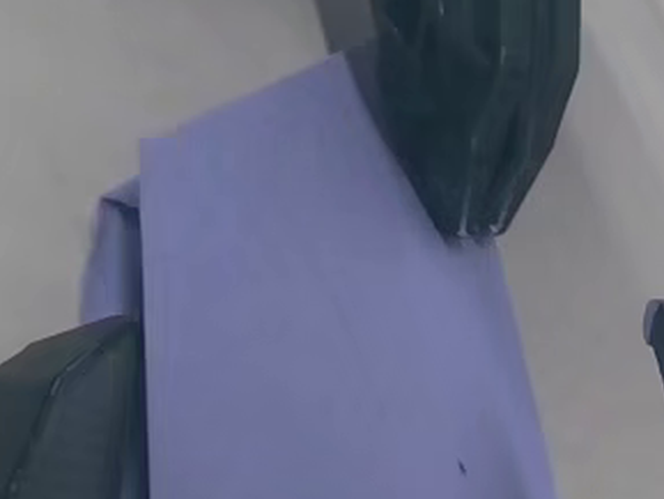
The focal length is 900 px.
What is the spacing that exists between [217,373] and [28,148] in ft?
0.116

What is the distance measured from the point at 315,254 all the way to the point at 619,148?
91mm

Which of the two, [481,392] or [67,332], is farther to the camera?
[481,392]

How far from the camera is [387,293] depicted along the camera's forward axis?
132mm

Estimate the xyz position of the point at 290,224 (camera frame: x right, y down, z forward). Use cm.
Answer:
(-0.6, -0.4, 12.7)

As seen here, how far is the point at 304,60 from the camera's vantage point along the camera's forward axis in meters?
0.142

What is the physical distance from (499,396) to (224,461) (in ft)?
0.162

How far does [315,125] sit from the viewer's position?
137 millimetres

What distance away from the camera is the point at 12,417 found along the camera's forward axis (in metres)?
0.076

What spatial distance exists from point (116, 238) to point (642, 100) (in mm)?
140

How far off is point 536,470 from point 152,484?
0.061 meters

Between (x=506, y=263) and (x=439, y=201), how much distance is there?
16mm

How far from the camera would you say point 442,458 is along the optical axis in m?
0.124

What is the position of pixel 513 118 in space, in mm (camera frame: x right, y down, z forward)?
(28, -20, 137)

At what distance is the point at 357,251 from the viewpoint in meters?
0.131

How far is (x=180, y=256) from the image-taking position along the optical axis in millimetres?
115

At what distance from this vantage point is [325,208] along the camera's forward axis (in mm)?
131

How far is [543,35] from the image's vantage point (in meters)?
0.136

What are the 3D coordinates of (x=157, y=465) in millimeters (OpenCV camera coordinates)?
(-19, 24, 99)
